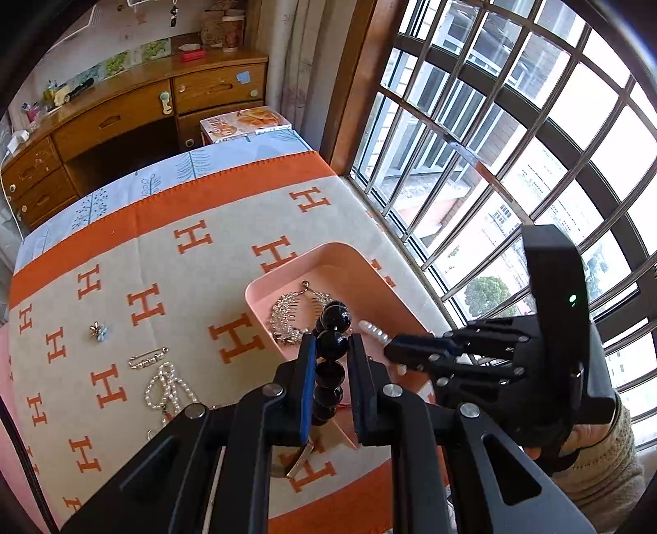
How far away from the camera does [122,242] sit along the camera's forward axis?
0.27 metres

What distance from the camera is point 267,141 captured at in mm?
423

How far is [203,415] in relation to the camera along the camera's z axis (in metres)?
0.06

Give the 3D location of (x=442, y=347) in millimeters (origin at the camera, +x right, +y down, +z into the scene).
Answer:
(87, 51, 171)

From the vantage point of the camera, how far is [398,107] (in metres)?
0.59

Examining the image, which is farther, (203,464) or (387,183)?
(387,183)

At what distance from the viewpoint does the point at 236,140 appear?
1.348 ft

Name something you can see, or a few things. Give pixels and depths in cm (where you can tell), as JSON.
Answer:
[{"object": "black bead bracelet", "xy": [331, 357]}, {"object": "pearl strand", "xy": [168, 390]}, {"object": "small brooch", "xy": [99, 330]}, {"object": "pink tray", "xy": [353, 267], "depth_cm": 28.3}, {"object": "barred window", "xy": [513, 144]}, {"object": "pearl bar pin", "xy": [148, 358], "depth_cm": 20.7}]

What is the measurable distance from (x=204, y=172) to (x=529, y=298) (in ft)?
2.37

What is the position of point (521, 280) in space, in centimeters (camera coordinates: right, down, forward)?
(46.0, 0.3, 46.5)

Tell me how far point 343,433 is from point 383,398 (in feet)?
0.44

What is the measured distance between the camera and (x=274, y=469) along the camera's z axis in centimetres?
18.9

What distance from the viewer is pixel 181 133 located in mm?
704

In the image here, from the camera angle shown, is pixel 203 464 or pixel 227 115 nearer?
pixel 203 464

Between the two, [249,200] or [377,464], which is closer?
[377,464]

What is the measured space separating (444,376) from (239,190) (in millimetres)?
348

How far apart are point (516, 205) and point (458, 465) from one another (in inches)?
21.87

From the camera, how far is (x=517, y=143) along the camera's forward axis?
36.1 centimetres
